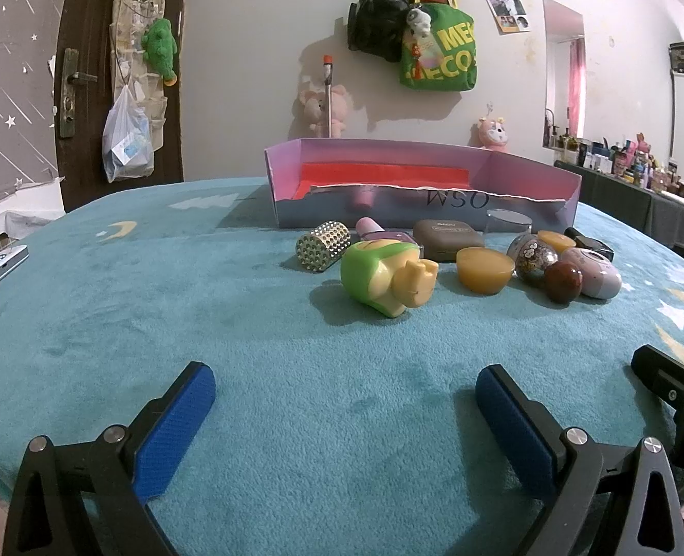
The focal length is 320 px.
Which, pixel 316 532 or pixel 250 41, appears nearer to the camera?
pixel 316 532

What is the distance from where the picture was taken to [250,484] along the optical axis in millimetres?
76

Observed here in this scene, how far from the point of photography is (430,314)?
15.6 cm

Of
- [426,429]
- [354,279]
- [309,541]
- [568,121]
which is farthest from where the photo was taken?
[568,121]

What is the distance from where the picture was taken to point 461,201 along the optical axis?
252 mm

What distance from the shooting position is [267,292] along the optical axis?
0.572 ft

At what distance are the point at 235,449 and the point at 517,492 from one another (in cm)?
8.9

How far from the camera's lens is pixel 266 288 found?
178 millimetres

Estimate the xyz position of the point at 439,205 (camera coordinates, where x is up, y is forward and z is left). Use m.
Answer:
(0.061, 0.255, -0.083)

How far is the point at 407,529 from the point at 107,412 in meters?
0.112

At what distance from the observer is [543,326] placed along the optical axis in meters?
0.143

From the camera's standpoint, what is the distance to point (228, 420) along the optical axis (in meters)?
0.096

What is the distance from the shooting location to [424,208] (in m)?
0.258

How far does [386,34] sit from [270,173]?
43.45 inches

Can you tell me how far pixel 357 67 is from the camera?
1131 millimetres

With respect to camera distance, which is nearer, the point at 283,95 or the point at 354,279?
the point at 354,279

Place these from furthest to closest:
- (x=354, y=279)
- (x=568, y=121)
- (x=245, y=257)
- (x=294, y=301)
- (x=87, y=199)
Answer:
(x=568, y=121) > (x=87, y=199) > (x=245, y=257) > (x=294, y=301) > (x=354, y=279)

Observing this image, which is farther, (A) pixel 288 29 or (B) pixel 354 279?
(A) pixel 288 29

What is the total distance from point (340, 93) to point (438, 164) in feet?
3.009

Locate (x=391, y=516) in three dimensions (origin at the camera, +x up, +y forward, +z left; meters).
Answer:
(-0.065, 0.067, -0.013)

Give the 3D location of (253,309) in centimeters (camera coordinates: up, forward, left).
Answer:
(-1.6, 15.9, 4.6)

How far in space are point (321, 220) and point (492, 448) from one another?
0.218m

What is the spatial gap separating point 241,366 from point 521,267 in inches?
6.73
